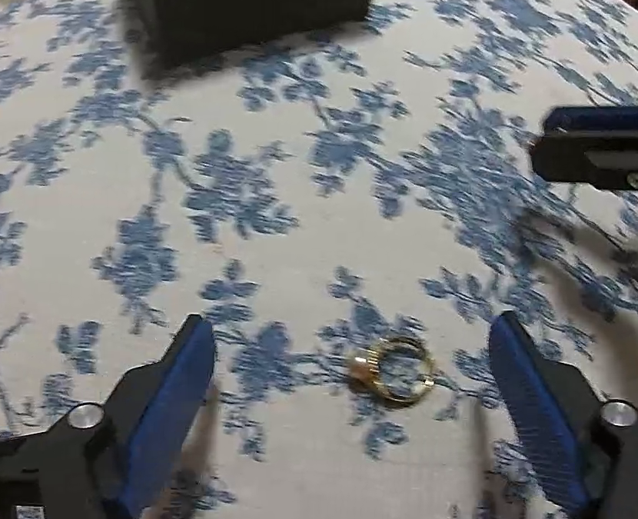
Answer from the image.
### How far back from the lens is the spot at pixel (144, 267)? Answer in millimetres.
It's roughly 156 millimetres from the lens.

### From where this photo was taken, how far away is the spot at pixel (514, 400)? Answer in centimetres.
It's about 9.9 centimetres away.

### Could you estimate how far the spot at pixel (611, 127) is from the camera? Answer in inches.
Close to 5.4 inches.

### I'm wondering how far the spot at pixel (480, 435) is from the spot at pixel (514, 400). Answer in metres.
They're about 0.034 metres apart.

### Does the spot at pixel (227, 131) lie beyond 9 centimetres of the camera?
yes

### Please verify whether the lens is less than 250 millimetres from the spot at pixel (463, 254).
yes

